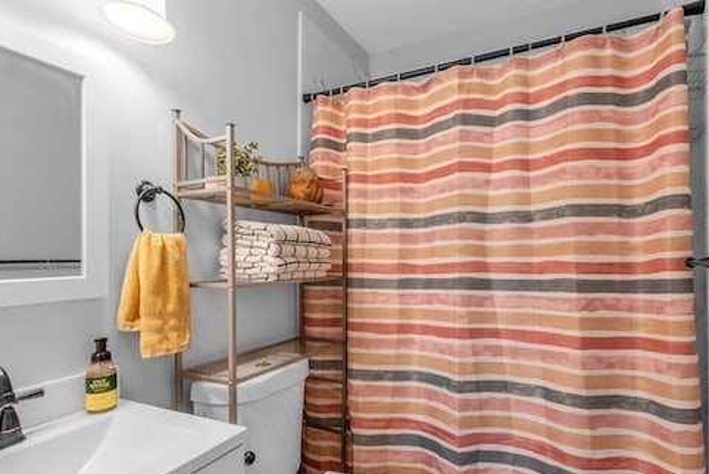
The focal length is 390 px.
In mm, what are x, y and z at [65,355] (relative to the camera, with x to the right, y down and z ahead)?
(-714, 300, 985)

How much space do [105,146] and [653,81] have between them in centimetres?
161

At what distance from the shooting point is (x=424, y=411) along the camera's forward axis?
1499 millimetres

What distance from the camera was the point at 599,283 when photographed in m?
1.21

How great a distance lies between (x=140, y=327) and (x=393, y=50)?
2061 mm

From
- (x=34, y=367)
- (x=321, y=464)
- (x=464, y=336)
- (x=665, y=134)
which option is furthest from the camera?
(x=321, y=464)

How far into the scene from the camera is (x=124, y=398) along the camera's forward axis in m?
1.10

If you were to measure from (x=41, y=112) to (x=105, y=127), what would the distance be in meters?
0.13

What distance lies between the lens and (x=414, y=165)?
5.28ft

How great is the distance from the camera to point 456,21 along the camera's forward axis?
6.85 ft

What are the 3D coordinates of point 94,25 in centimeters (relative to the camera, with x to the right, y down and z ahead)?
(-68, -55, 112)

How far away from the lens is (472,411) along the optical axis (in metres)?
1.39

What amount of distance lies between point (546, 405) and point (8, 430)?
147 centimetres

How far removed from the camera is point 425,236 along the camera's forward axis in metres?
1.54

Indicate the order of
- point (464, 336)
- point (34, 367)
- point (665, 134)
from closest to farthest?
point (34, 367) → point (665, 134) → point (464, 336)

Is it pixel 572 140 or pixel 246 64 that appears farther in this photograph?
pixel 246 64

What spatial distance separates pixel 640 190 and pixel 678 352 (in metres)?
0.51

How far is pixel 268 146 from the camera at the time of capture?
166cm

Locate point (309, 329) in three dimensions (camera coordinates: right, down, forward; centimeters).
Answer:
(-20, 43, 176)

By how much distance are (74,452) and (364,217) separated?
1.20 meters

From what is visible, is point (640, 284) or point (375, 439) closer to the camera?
point (640, 284)

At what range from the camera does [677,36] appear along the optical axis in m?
1.12

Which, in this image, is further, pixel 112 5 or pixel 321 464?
pixel 321 464
